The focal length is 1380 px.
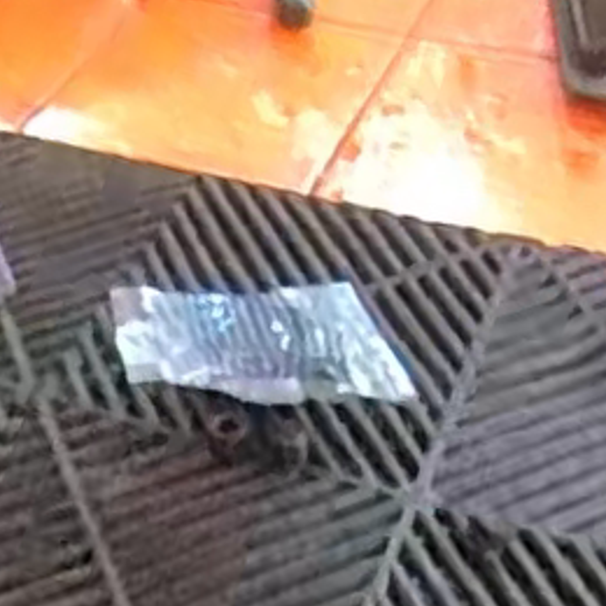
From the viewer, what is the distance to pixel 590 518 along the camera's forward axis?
0.643 metres

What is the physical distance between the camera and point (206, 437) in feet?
2.227

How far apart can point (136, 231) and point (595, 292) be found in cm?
26.9

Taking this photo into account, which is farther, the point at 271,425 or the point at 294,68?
the point at 294,68

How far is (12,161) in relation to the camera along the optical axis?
886 millimetres

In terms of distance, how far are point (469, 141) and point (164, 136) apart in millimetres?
198

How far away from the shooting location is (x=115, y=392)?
2.315 feet

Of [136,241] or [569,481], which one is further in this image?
[136,241]

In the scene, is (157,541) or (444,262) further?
(444,262)

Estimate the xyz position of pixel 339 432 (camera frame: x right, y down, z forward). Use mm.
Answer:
(18, 63, 679)

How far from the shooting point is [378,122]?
0.897 meters

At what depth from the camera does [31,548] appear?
0.641m

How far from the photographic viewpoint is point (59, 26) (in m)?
1.033

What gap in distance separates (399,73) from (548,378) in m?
0.307

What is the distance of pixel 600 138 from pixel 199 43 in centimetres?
30.0

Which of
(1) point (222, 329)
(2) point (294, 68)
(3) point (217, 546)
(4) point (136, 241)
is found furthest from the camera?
(2) point (294, 68)

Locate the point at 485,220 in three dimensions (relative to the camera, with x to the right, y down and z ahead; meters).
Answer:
(0.112, -0.051, 0.842)

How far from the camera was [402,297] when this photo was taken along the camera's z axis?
2.518ft

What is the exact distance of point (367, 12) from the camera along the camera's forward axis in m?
1.032

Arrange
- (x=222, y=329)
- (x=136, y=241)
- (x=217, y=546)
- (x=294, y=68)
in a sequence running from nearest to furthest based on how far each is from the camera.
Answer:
(x=217, y=546) → (x=222, y=329) → (x=136, y=241) → (x=294, y=68)

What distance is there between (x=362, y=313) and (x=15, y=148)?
29.2 cm

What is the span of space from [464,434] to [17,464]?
8.58 inches

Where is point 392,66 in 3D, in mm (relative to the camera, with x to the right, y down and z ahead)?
(62, -164, 951)
